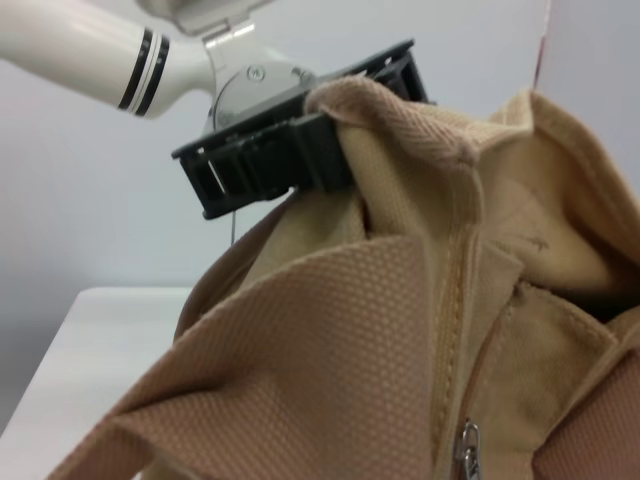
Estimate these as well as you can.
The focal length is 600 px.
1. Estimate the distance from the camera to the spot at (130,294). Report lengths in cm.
74.7 cm
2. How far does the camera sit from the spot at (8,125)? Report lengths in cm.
69.0 cm
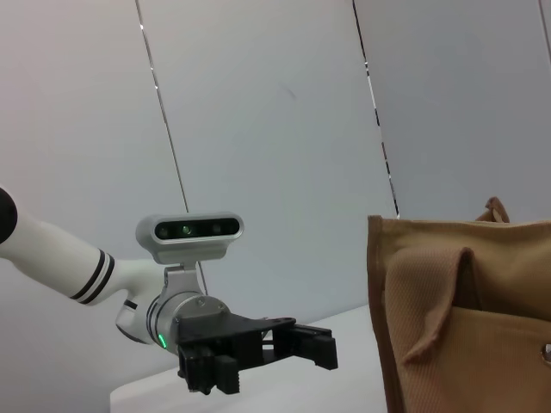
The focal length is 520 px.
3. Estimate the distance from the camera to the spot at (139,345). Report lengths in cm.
83.9 cm
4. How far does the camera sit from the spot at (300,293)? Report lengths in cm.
94.5 cm
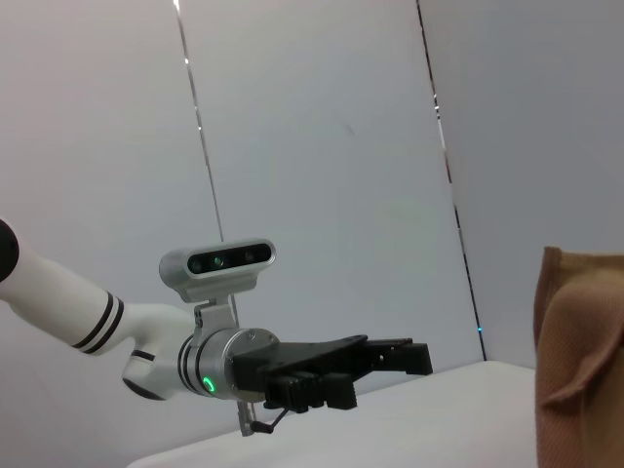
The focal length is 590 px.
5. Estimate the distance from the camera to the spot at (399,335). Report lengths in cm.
94.7 cm
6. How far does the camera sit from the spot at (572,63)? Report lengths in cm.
72.0 cm
